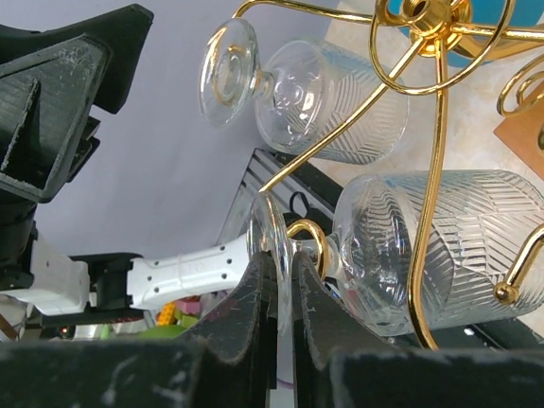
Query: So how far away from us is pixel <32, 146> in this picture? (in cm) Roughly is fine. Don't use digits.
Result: Twenty-one centimetres.
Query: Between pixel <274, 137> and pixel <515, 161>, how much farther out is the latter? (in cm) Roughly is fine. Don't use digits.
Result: Seventeen centimetres.
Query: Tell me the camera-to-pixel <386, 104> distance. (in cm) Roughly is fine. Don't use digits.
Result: Twenty-four centimetres.
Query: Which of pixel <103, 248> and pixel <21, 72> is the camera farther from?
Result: Pixel <103, 248>.
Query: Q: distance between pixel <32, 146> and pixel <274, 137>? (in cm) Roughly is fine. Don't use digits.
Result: Thirteen centimetres.
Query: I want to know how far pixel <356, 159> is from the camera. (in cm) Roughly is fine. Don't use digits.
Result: Twenty-six centimetres.
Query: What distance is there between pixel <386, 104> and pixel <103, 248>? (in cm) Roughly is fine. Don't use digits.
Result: Sixty-three centimetres.
